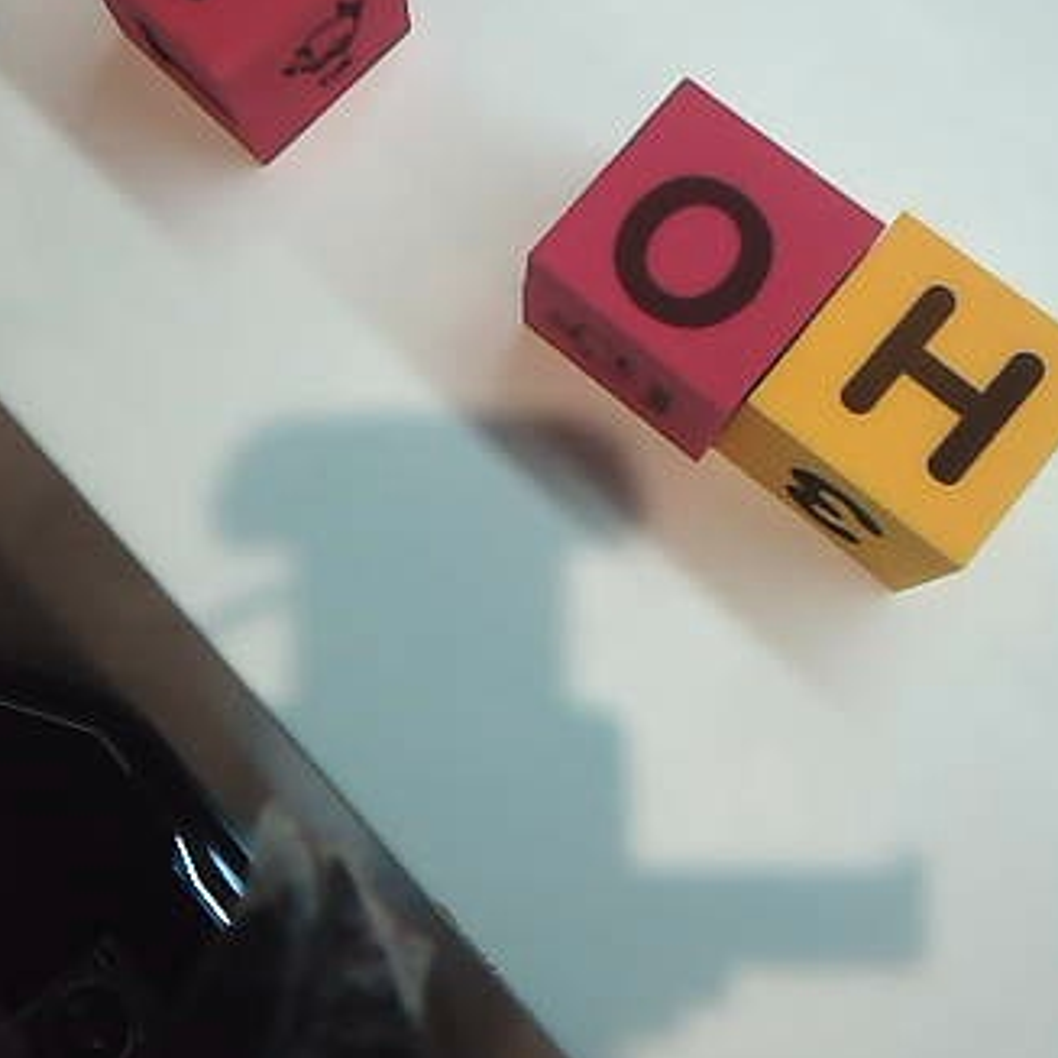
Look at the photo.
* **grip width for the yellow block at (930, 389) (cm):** 4.8
